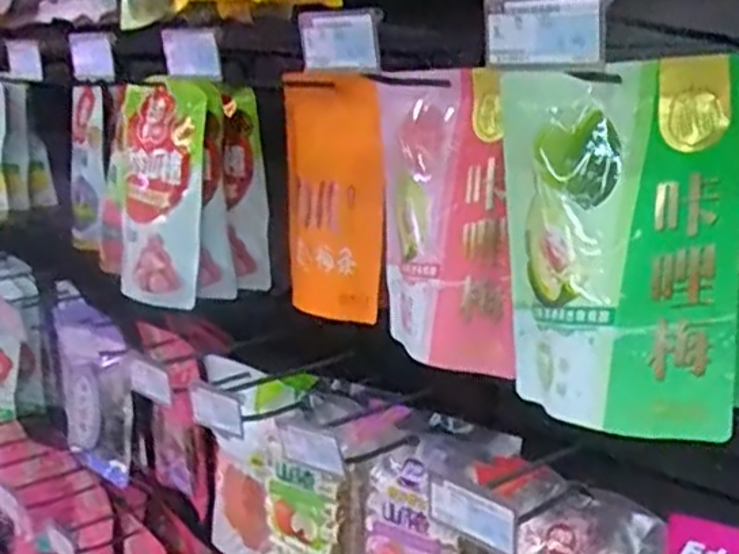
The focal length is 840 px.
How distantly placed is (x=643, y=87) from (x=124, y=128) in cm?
66.4

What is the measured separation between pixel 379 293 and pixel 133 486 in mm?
680

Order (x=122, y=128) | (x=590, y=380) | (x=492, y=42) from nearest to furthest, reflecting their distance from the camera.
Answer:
(x=492, y=42) → (x=590, y=380) → (x=122, y=128)

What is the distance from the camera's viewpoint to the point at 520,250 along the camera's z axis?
62.6 cm

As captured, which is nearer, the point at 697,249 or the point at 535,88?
the point at 697,249

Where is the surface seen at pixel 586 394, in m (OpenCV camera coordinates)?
(0.149, 0.081, 0.577)

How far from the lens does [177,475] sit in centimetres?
111.4

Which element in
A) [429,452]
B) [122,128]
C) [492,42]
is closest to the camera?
[492,42]

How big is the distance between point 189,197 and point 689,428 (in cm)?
53.7

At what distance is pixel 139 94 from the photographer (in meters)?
0.883

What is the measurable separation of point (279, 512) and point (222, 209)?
341mm

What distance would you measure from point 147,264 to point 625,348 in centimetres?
53.7

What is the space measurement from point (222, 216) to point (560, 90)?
1.612 feet

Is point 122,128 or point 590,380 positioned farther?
point 122,128

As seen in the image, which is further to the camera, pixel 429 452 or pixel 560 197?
pixel 429 452

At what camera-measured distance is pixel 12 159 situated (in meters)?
1.224

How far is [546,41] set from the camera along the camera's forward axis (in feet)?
1.586

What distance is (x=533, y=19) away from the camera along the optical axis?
1.588ft

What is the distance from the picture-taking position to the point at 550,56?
1.598 feet

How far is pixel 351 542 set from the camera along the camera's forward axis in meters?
0.875

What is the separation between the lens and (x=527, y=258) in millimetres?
621

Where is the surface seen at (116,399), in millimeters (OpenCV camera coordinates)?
(-362, 175, 1212)

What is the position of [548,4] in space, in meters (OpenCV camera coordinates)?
(0.102, -0.155, 0.479)
